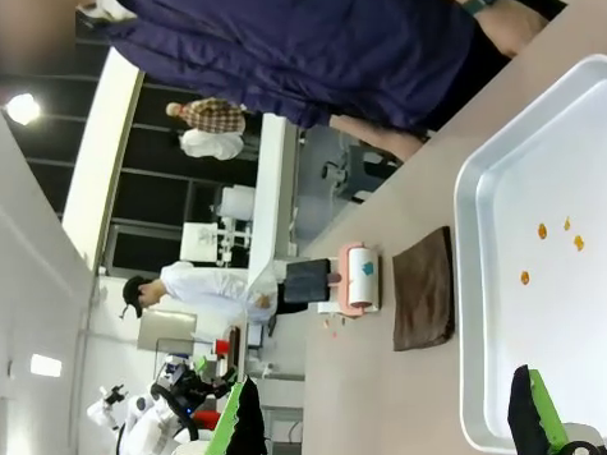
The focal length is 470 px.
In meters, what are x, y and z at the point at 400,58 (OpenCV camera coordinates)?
(0.150, -0.262, 0.680)

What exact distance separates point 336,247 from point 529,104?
2.314ft

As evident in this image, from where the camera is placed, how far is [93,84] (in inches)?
240.97

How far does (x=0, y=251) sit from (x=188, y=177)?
3956 millimetres

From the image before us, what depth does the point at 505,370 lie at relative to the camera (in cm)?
46.4

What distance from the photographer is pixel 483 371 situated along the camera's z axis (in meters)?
0.499

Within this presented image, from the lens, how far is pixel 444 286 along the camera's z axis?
2.005 ft

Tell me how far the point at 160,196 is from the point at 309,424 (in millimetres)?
5853

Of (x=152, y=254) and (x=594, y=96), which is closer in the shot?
(x=594, y=96)

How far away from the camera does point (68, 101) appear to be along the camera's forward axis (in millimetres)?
5922

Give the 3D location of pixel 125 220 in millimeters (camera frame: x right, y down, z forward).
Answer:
(-2517, -117, 6295)

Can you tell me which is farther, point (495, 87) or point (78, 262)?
point (78, 262)

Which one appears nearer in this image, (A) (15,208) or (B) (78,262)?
(A) (15,208)

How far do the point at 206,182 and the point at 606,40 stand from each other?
6.569m

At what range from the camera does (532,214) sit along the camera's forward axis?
0.469 metres

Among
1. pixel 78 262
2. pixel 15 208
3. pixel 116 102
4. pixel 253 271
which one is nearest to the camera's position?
pixel 253 271

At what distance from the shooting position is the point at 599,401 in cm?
32.7

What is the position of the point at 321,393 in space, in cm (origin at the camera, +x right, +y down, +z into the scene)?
(4.4, 39.1, 105.5)

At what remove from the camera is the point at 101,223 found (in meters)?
5.820

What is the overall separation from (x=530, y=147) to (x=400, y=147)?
17.86 inches

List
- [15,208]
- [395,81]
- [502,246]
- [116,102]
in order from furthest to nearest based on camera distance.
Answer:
[116,102], [15,208], [395,81], [502,246]

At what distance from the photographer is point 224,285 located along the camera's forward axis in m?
2.651

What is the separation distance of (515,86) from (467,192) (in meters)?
0.151
